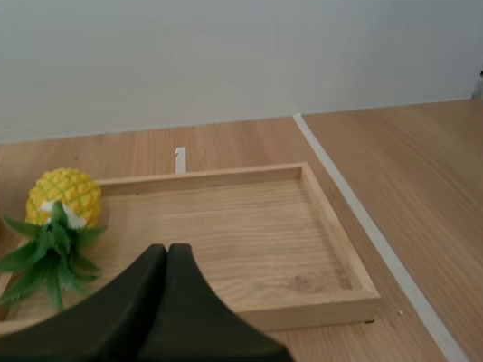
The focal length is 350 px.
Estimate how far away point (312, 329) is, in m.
0.229
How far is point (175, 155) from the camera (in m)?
0.427
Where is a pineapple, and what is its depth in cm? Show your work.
Location: (64, 199)
Edge pixels: (28, 194), (100, 199)
Span in pixels = sqrt((100 - 28)**2 + (199 - 194)**2) = 72 px
Physical span ~ 5.6 cm
Distance = focal length * physical span / span in pixels = 350 * 5.6 / 72 = 27.2 cm
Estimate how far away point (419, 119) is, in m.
0.459
